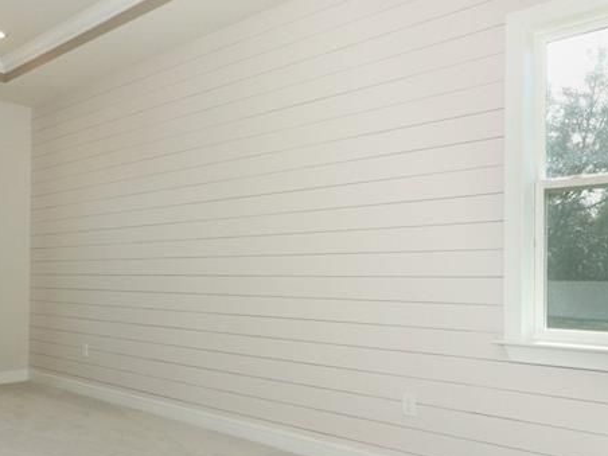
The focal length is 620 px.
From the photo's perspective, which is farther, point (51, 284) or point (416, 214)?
point (51, 284)

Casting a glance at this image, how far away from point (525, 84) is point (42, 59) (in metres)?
3.65

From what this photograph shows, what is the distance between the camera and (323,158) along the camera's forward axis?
3.78 m

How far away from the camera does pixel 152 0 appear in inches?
158

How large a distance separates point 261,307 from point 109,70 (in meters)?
2.57

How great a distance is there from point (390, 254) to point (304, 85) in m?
1.19

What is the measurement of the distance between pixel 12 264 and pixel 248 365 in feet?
10.5

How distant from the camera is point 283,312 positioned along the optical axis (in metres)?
3.92

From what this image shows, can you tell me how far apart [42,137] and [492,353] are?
4809 mm

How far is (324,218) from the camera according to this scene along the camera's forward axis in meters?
3.76

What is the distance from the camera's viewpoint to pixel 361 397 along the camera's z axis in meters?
3.52

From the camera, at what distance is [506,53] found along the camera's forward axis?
3157mm

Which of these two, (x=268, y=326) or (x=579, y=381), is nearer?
(x=579, y=381)

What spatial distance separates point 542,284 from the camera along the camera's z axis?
3087 mm

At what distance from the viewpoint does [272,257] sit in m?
4.01

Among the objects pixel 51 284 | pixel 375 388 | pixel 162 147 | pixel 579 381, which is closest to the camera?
pixel 579 381

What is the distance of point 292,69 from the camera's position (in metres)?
3.98

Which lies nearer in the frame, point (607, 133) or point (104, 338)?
point (607, 133)

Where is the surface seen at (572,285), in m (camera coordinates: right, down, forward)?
(1.16, 0.27, 3.04)

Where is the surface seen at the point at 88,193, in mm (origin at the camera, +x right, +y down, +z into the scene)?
(-1976, -322, 5449)

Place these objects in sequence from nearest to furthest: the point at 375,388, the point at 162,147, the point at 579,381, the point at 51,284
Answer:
the point at 579,381, the point at 375,388, the point at 162,147, the point at 51,284

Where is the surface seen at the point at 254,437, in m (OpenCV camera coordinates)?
(-0.33, 1.37, 3.97)

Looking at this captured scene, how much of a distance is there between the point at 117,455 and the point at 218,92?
2529 mm
